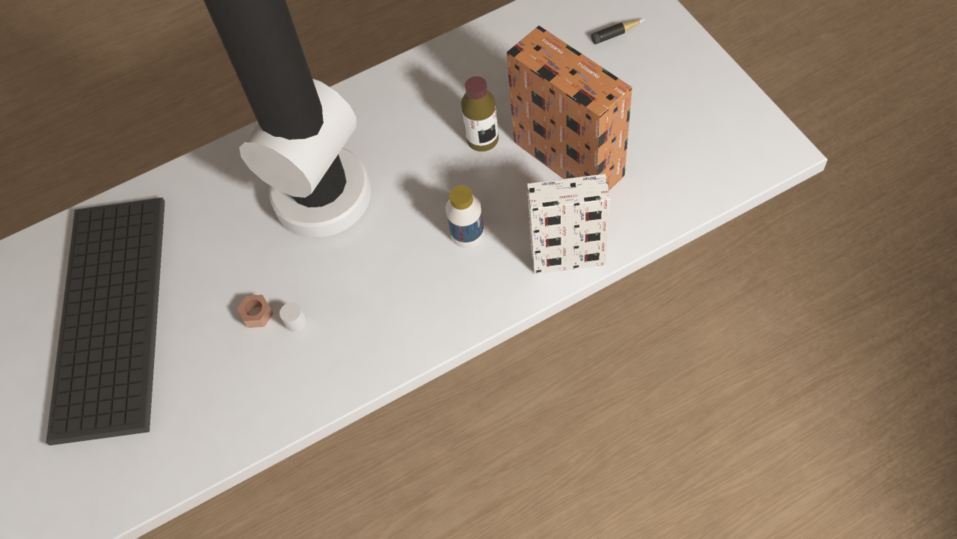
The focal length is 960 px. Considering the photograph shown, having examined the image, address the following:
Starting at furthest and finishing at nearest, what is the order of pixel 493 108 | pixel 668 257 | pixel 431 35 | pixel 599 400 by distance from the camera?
pixel 431 35
pixel 668 257
pixel 599 400
pixel 493 108

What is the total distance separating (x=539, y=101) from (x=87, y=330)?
26.70 inches

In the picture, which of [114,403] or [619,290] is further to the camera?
[619,290]

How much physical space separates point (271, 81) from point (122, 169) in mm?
1364

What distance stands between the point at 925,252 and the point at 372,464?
124.0 cm

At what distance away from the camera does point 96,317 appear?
1.294m

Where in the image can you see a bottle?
(464,217)

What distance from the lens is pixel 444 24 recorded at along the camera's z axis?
2467 mm

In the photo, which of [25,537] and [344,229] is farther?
[344,229]

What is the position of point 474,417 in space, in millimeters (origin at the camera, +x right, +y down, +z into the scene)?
(-8, 298, 1929)

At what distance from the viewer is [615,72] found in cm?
145.2

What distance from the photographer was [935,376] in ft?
6.201

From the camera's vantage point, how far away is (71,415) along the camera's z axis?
1.225 m

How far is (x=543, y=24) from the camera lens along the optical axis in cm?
151.3

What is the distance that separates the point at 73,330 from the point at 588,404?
1.012 metres

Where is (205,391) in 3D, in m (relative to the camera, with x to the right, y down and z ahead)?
(-0.356, 0.159, 1.244)

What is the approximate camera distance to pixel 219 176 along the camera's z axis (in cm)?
141.7

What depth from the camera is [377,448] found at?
1.913 metres
